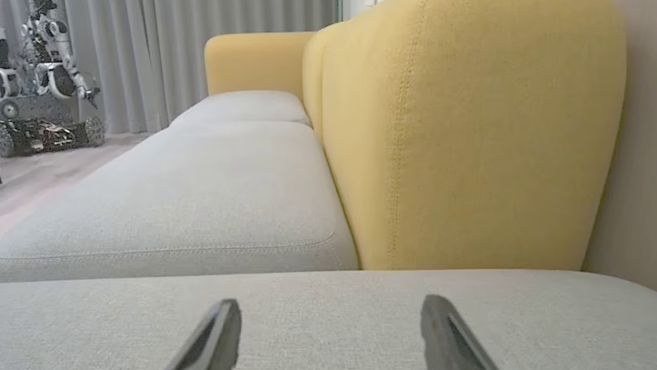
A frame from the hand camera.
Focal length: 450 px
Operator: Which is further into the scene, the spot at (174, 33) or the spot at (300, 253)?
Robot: spot at (174, 33)
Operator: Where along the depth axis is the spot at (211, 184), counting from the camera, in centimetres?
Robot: 81.7
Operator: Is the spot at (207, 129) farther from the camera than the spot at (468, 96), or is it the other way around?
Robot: spot at (207, 129)
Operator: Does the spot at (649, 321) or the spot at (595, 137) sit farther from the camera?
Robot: spot at (595, 137)
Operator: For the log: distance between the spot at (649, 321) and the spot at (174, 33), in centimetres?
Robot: 375.8
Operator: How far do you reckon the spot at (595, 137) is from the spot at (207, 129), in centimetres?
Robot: 106.5
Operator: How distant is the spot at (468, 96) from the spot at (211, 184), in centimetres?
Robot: 46.8
